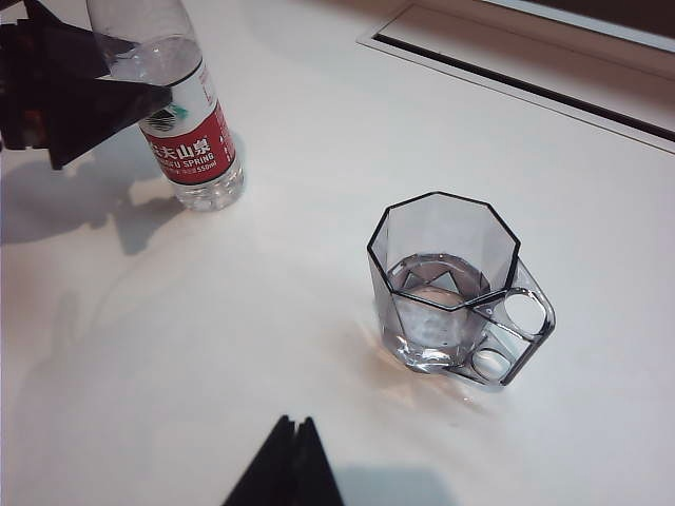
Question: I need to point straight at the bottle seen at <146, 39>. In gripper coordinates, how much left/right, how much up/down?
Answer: left by 11.9 cm and up by 3.8 cm

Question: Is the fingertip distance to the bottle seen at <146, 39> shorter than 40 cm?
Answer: yes

